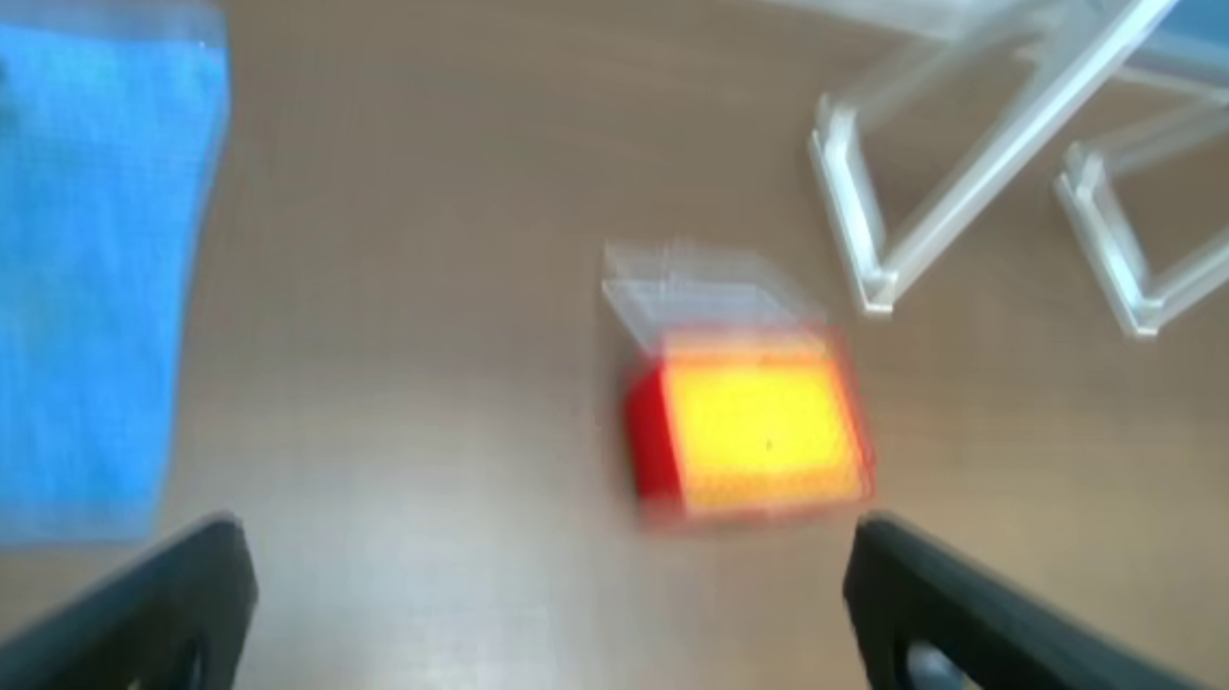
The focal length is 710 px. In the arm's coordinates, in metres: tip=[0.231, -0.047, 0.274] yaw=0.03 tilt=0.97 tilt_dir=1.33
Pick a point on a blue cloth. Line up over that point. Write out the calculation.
Blue cloth: at (14, 363)
Where the gripper would land: (349, 614)
Gap right in the image ≈ -0.179 m
Gap up in the image ≈ 0.104 m
Image right, in the arm's axes = (cos(yaw), sin(yaw)) = (cos(0.03), sin(0.03)) = (1.000, 0.030)
Image up, in the arm's axes = (-sin(yaw), cos(yaw)) = (-0.030, 1.000)
Move = gap right · image right + gap up · image up = -0.179 · (1.000, 0.030) + 0.104 · (-0.030, 1.000) = (-0.182, 0.099) m
Goal = tip + move = (0.231, -0.047) + (-0.182, 0.099) = (0.049, 0.052) m
Distance to move = √((-0.182)² + 0.099²) = 0.207 m
Lined up before the move (within 0.02 m)? 0.207 ≥ 0.02, so no
